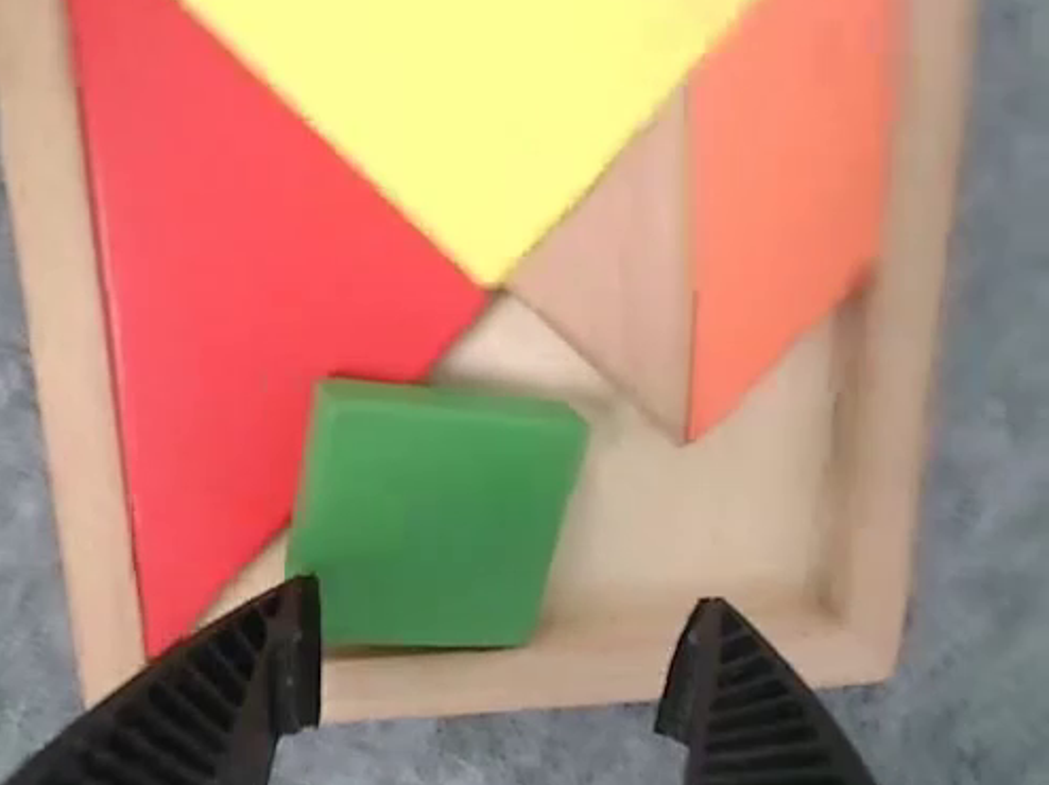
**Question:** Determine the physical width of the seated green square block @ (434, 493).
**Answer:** 3.6 cm

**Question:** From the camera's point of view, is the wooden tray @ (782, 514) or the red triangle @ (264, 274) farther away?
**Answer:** The wooden tray

